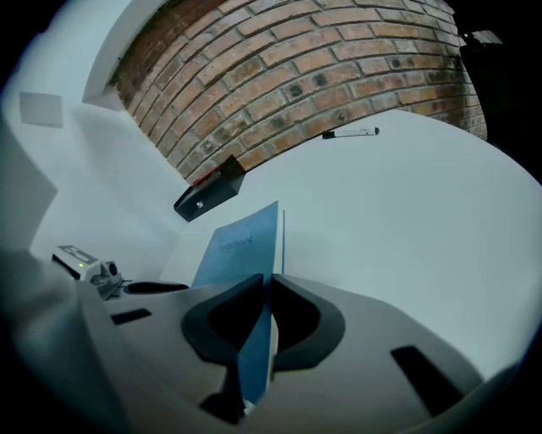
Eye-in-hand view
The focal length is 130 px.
Going by depth from the camera, is the spot at pixel x=371, y=237 the nearer one relative to the spot at pixel x=382, y=187?
A) Yes
B) No
Answer: A
Kindly provide the distance between the spot at pixel x=382, y=187 and the spot at pixel x=371, y=237.
A) 7.1 centimetres
B) 15.0 centimetres
C) 31.7 centimetres
Answer: A
Is the spot at pixel x=206, y=177 nearer to the point the photo was taken from than the spot at pixel x=281, y=157?
A) No
B) Yes
Answer: A
what depth is the spot at pixel x=215, y=122 at
A) 33.1 centimetres
B) 58.7 centimetres
C) 18.7 centimetres
Answer: A
